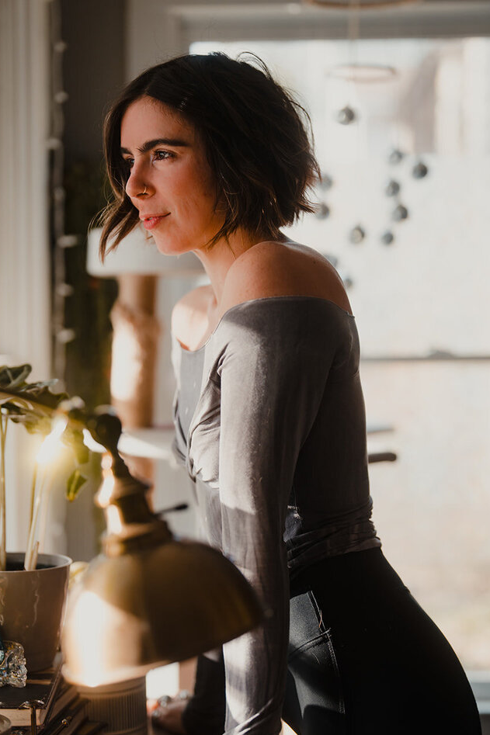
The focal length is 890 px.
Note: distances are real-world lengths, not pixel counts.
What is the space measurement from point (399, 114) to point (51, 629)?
2.11 m

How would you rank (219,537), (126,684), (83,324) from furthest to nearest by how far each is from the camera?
1. (83,324)
2. (126,684)
3. (219,537)

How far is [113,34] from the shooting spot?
8.62ft

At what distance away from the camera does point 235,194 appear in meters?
1.10

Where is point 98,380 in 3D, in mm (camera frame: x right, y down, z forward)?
(-422, 38, 2536)

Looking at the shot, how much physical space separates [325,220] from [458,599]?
1.28m

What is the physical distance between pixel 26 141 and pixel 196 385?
4.21 ft

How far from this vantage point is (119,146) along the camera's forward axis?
1276 mm

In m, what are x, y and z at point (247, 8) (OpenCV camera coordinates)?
(0.01, -1.06, 2.63)

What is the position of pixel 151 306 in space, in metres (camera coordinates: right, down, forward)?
(-0.23, -0.15, 2.21)

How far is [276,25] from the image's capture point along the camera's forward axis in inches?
110

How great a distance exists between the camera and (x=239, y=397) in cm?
89

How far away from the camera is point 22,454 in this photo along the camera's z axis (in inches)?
85.6

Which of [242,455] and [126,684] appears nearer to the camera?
[242,455]

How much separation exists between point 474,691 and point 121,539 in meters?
2.57

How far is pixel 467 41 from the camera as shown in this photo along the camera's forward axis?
2.80 meters

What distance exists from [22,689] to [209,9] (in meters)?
2.13

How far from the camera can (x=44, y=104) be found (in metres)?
2.34

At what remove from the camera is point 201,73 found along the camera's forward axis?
43.5 inches

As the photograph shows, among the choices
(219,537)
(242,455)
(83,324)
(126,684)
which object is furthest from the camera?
(83,324)

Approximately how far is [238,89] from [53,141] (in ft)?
4.78

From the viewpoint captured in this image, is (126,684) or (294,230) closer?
(126,684)

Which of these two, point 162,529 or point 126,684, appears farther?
point 126,684
